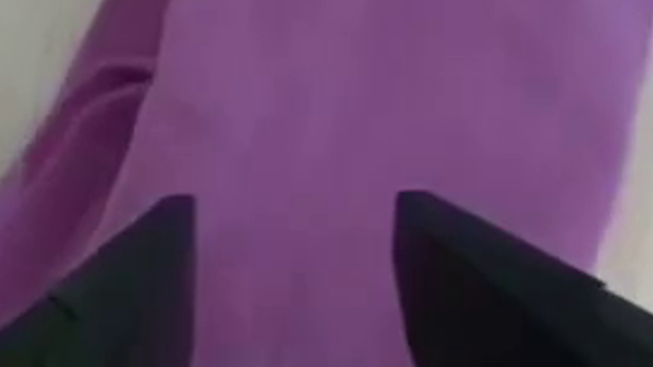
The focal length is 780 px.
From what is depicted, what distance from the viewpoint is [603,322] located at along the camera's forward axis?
0.238 feet

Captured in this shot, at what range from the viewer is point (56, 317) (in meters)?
0.068

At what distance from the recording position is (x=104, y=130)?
0.472 feet

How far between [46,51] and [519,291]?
0.340 feet

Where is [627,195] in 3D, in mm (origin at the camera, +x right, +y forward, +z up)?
(70, 197, -2)

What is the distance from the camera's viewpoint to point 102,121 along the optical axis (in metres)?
0.143

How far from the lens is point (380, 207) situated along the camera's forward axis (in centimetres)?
16.3

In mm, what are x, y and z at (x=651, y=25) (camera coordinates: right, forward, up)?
(79, 198, 39)

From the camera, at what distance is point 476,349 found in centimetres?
8.4

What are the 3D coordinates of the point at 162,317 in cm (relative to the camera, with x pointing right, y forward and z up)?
(-1.6, 7.5, -1.3)

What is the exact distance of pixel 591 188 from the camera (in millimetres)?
188

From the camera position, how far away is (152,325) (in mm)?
71

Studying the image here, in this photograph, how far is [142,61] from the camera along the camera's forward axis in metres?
0.148
